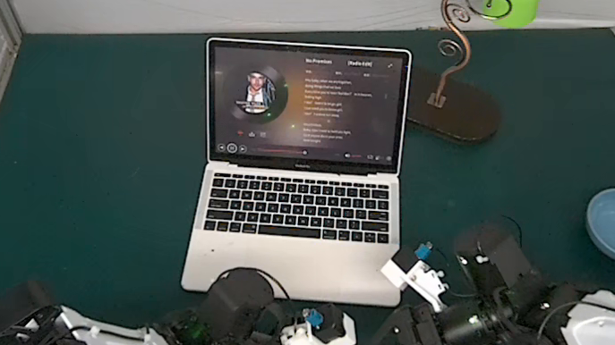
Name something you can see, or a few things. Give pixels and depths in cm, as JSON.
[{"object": "silver laptop", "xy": [305, 165], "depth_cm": 103.4}, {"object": "brown copper cup holder stand", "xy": [443, 102], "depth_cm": 111.6}]
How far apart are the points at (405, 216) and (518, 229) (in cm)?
25.1
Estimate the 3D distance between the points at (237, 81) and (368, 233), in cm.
29.9
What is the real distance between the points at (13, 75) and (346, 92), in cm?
62.7
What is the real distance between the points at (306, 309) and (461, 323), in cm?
17.7
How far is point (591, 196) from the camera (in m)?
0.975
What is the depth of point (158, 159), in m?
1.047
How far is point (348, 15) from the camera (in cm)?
124.2
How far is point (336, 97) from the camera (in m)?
0.991
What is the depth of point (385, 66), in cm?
97.3
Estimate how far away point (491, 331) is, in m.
0.728
